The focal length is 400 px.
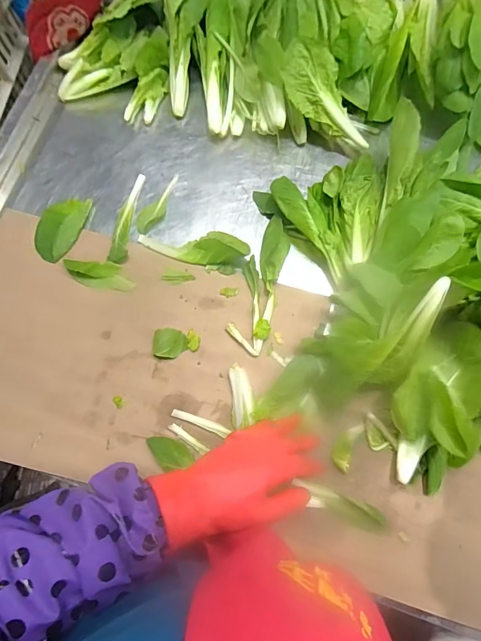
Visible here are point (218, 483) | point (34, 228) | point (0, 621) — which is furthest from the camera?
point (34, 228)

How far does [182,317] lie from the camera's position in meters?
0.483

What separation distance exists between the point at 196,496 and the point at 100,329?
250 mm

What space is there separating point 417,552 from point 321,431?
16.8 centimetres

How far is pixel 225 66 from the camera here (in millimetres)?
536

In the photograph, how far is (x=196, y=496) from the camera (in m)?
0.314

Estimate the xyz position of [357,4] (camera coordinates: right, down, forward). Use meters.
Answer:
(0.146, -0.383, 0.528)

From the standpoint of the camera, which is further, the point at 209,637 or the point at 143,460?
the point at 143,460

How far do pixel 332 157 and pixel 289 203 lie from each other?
124 millimetres

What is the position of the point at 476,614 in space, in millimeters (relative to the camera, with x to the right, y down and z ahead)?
(252, 314, 377)

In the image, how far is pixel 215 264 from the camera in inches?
19.56

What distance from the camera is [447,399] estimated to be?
0.412 metres

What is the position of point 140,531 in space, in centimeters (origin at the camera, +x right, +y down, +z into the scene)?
(-7.8, 16.6, 29.4)

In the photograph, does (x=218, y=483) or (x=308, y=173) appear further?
(x=308, y=173)

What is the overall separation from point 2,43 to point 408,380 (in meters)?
0.731

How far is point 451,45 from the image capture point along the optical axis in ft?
1.579

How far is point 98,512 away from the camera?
0.941ft

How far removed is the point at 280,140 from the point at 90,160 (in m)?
0.249

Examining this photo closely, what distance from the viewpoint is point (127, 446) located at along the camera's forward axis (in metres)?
0.437

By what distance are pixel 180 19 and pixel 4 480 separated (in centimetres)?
75.2

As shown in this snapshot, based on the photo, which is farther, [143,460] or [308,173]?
[308,173]

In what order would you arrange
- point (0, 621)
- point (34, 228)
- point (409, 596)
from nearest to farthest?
point (0, 621)
point (409, 596)
point (34, 228)

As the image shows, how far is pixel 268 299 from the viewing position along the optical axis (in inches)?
18.79
